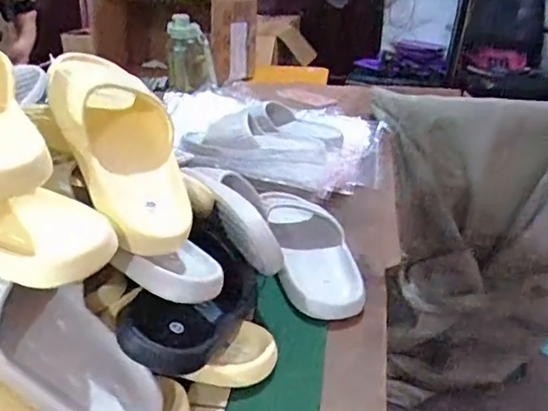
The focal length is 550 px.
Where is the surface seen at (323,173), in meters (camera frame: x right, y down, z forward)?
(0.086, -0.055, 0.959)

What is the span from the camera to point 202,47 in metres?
1.387

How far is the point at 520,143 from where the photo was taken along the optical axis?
4.090 feet

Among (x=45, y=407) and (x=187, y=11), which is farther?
(x=187, y=11)

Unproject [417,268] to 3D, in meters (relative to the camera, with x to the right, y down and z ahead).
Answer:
(0.344, 0.151, 1.328)

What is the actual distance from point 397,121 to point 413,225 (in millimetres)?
284

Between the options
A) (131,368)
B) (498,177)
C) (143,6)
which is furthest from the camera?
(143,6)

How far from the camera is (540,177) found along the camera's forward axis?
1318mm

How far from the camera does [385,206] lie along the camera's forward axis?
3.073 ft

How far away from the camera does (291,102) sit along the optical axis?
1459mm

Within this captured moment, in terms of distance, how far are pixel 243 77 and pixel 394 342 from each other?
879 millimetres

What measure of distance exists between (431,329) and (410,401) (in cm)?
19.1

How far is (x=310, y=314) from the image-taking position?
2.044ft

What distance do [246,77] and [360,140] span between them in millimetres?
719

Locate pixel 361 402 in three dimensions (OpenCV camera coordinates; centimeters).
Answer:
(8.9, 20.2, 56.8)

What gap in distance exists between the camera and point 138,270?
475 millimetres

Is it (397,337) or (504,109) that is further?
(397,337)

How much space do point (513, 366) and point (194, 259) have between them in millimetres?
1223

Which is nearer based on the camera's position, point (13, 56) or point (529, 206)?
point (529, 206)

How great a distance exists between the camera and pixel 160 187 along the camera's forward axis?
0.516 m

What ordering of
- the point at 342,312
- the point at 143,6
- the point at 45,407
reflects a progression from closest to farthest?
1. the point at 45,407
2. the point at 342,312
3. the point at 143,6

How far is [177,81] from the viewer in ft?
4.583

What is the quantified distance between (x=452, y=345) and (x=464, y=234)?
0.942 feet
